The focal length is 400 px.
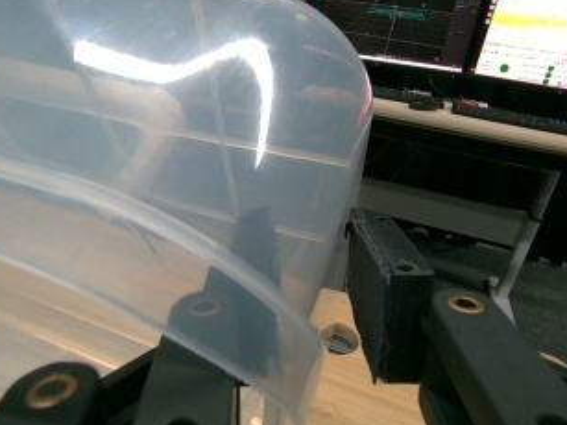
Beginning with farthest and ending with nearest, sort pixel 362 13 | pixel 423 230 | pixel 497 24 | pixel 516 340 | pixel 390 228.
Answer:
pixel 423 230 > pixel 362 13 > pixel 497 24 > pixel 390 228 > pixel 516 340

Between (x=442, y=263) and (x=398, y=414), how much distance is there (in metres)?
1.693

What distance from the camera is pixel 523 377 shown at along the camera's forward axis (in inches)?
2.10

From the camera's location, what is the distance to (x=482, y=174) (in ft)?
6.283

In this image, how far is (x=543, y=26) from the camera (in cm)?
131.3

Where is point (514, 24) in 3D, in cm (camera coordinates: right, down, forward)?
(76.7, -62.4, 133.4)

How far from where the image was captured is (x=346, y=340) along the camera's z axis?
42.8 cm

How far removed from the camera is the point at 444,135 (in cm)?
109.8

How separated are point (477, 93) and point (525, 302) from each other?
3.016ft

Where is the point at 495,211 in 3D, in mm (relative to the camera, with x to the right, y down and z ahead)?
(854, -4, 1620)

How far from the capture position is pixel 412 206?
1.717 meters

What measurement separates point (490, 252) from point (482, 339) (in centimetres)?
225.8

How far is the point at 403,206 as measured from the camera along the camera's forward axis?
1.728 meters

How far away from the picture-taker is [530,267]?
201.6cm

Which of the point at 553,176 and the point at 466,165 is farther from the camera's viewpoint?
the point at 466,165

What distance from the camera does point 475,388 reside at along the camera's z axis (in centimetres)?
5.4

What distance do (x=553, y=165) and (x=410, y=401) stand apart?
949 millimetres

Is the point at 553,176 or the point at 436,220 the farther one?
the point at 436,220

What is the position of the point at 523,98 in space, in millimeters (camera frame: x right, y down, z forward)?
(892, -422, 1493)

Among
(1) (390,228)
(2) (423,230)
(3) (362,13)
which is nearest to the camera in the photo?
(1) (390,228)

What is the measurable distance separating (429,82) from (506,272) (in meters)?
0.825

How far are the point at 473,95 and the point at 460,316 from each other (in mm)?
1686

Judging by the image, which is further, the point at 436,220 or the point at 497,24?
the point at 436,220
